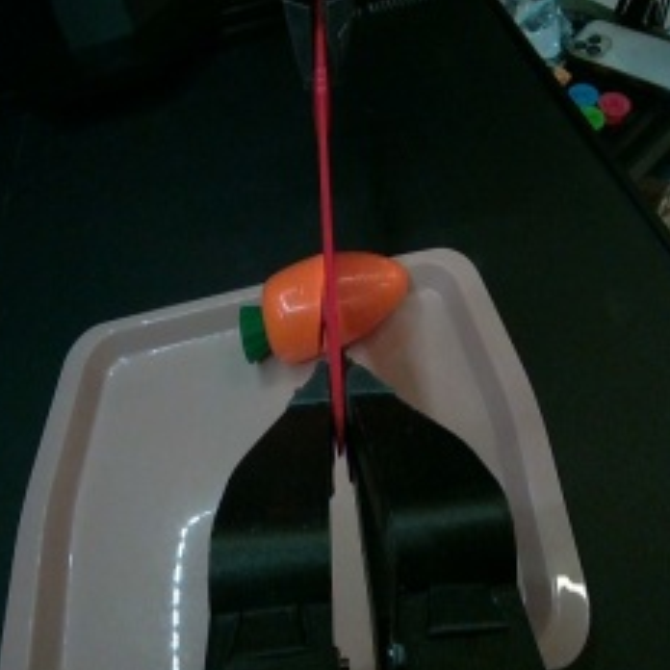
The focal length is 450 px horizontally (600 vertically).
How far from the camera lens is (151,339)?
9.48 inches

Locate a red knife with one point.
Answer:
(327, 157)

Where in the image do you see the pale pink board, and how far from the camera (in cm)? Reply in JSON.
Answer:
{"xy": [131, 446], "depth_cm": 21.8}

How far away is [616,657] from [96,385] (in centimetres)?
24.5

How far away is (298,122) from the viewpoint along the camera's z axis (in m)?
0.340

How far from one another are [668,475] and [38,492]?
273 millimetres

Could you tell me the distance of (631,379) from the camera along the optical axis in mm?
215

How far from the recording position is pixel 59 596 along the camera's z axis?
0.610 ft

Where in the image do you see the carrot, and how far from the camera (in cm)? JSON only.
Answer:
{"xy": [365, 293], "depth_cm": 22.2}

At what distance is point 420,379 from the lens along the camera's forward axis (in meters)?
0.221

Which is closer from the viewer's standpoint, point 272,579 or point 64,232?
point 272,579

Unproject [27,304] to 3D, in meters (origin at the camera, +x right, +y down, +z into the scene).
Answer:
(-0.193, -0.014, 0.277)

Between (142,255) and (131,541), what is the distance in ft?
0.472

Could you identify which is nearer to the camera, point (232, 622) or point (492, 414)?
point (232, 622)

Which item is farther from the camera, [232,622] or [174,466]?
[174,466]

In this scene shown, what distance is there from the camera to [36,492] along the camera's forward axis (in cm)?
19.7

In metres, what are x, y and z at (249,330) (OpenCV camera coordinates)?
(-0.041, -0.002, 0.220)

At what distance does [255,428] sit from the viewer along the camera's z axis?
0.711ft

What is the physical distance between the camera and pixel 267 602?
0.071m

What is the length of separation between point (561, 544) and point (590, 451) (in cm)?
4.5
